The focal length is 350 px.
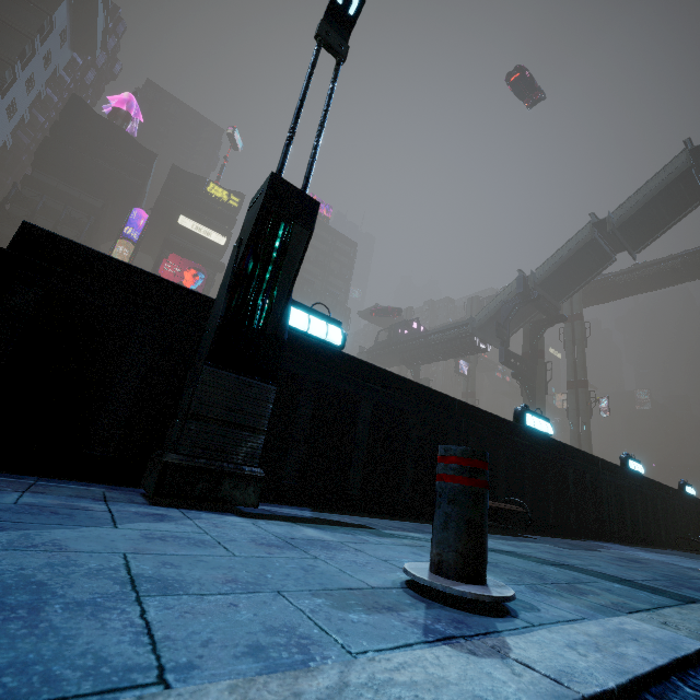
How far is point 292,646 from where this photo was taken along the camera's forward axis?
2.66 feet

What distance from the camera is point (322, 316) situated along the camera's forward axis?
4762 mm

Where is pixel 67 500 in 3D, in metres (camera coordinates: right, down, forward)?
(-1.63, 0.87, 2.02)

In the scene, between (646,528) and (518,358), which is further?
(518,358)

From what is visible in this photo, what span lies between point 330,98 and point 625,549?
913 centimetres

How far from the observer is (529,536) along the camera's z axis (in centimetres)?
567

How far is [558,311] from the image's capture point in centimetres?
3603

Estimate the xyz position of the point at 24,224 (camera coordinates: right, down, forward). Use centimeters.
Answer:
(-283, -109, 304)

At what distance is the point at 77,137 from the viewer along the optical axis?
49344mm

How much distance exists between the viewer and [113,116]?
54812 millimetres

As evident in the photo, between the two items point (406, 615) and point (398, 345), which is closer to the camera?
point (406, 615)

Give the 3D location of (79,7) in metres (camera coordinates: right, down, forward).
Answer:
(-45.97, -58.23, 59.44)

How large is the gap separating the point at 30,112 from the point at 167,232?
4487 centimetres

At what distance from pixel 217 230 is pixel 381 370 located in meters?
62.1

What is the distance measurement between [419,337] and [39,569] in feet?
141

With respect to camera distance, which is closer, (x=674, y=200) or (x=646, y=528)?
(x=646, y=528)

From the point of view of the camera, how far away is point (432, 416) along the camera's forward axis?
216 inches

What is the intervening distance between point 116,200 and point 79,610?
67.0m

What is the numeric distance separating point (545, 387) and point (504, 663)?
129 ft

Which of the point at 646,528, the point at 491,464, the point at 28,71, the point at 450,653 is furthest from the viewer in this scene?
the point at 28,71

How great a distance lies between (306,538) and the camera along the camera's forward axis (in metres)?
2.14

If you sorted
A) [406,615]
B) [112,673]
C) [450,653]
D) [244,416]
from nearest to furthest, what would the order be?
1. [112,673]
2. [450,653]
3. [406,615]
4. [244,416]

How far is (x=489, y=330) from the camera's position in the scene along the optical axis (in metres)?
37.7
